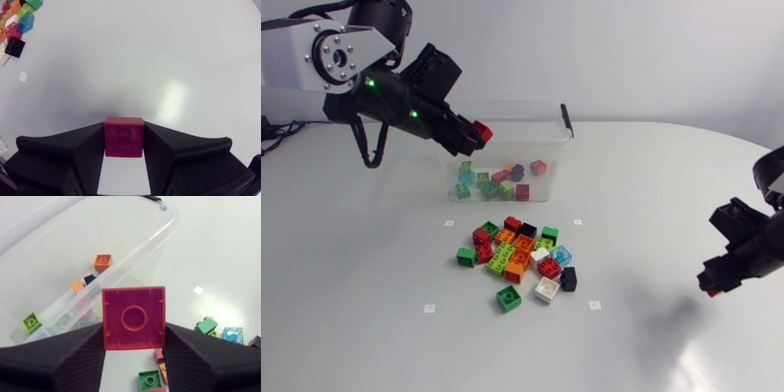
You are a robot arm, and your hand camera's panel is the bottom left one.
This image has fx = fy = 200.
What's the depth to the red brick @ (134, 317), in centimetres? 10.0 centimetres
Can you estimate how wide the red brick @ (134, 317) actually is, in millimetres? 32 millimetres
